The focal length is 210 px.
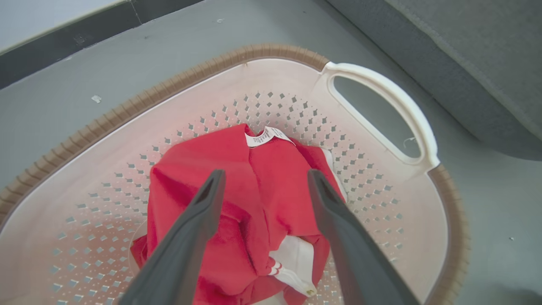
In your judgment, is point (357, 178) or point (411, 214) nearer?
point (411, 214)

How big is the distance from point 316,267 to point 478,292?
24.0 centimetres

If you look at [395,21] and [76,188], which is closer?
[76,188]

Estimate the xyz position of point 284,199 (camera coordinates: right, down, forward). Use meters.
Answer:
(0.012, 0.045, 0.174)

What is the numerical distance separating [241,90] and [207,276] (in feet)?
0.499

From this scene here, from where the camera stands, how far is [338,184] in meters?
0.221

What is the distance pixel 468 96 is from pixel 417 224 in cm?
21.2

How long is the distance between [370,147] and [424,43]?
19.3cm

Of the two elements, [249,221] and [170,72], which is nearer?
[249,221]

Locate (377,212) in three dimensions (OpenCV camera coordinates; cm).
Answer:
(10.1, 6.2, 19.5)

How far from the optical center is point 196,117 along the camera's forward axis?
184 mm

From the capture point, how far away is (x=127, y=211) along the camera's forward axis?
20.1cm

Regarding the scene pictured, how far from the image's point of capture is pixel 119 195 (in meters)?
0.180

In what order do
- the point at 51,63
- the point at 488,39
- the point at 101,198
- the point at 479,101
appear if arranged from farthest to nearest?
the point at 51,63
the point at 479,101
the point at 488,39
the point at 101,198

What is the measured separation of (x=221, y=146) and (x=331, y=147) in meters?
0.111

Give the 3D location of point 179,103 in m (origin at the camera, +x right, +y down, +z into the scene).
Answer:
(-0.070, -0.034, 0.159)

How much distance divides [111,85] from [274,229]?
12.87 inches

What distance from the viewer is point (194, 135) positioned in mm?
199

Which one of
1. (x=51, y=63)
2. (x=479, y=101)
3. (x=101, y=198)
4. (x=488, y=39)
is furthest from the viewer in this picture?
(x=51, y=63)

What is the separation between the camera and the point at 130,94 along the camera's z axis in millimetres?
305

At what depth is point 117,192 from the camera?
17.7 cm

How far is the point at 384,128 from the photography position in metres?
0.330

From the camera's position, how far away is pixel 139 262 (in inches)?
8.03
